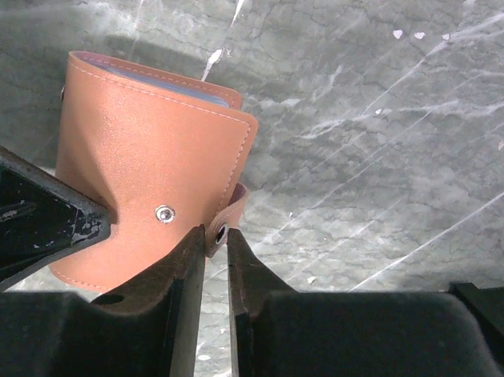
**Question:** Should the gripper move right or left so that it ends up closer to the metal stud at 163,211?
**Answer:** left

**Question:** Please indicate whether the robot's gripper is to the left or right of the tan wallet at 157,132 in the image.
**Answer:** right

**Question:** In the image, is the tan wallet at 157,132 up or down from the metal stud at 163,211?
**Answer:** up

